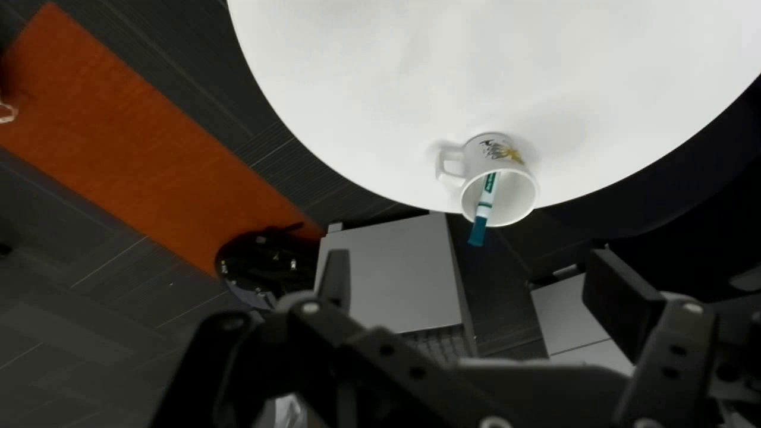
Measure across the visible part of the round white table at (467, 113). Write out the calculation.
Actual size ~ 55.7 cm
Endpoints: (276, 113), (720, 113)
Size in pixels = 720 - 276 = 444 px
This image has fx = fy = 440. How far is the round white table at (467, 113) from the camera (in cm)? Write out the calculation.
Distance = focal length * actual size / size in pixels = 440 * 55.7 / 444 = 55.2 cm
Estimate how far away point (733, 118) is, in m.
0.95
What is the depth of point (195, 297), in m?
2.12
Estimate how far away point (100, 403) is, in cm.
304.4
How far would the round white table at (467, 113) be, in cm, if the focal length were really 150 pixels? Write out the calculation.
Distance = focal length * actual size / size in pixels = 150 * 55.7 / 444 = 18.8 cm
